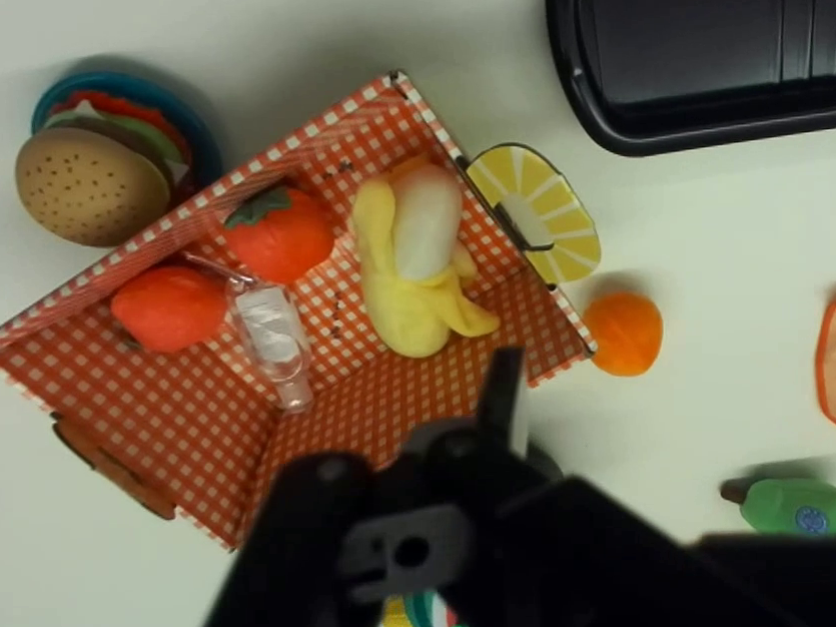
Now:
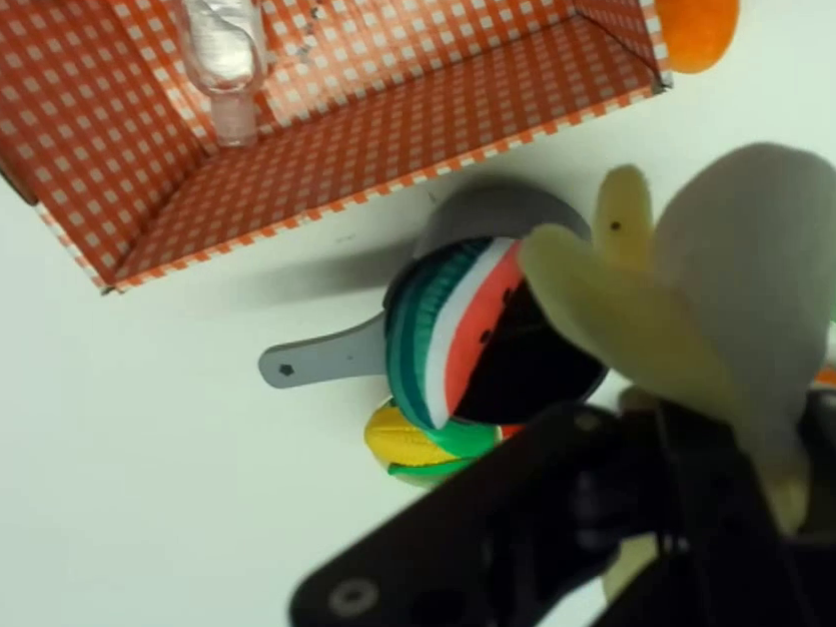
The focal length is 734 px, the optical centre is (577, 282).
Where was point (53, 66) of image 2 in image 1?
[166, 400]
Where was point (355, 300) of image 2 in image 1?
hidden
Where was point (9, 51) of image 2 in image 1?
[144, 401]
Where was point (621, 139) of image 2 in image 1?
[580, 400]
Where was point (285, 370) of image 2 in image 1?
hidden
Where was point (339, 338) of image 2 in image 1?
hidden
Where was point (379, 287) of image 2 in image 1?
hidden
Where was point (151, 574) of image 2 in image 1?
out of view
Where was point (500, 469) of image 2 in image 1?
on the gripper
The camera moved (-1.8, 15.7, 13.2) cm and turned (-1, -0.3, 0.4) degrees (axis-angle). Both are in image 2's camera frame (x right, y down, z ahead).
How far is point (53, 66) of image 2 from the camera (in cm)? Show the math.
Same point in image 1: (166, 400)
Lens distortion: small
Without the rotation = (166, 400) rotated by (1, 0.3, -0.4) degrees = (173, 389)
Disparity in y = 389 - 66 = 323 px
Pixels from centre = 389 - 282 = 107 px
Depth = (focal length * move down - pixels from centre * move ahead) / disparity = (734 * 15.7 - 107 * 13.2) / 323 = (11523.8 - 1412.4) / 323 = 10111.4 / 323 = 31.3 cm
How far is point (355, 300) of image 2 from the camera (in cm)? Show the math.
Same point in image 1: hidden, so can't triangulate
Estimated depth ≈ 44.8 cm
